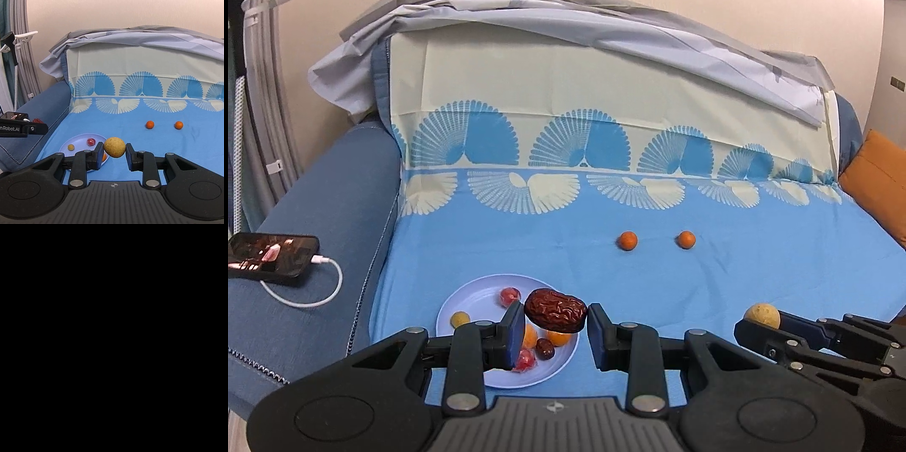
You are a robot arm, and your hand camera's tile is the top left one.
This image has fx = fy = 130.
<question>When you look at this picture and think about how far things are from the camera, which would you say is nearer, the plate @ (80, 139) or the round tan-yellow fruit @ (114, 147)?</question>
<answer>the round tan-yellow fruit</answer>
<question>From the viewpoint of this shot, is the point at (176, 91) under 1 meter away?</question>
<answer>yep</answer>
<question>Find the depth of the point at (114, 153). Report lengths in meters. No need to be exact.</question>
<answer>0.13 meters</answer>
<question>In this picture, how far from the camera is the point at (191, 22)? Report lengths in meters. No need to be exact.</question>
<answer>0.65 meters</answer>
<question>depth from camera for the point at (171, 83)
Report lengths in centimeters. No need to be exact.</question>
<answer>74 centimeters</answer>
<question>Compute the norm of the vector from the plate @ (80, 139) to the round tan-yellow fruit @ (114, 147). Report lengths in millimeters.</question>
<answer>426 millimeters</answer>
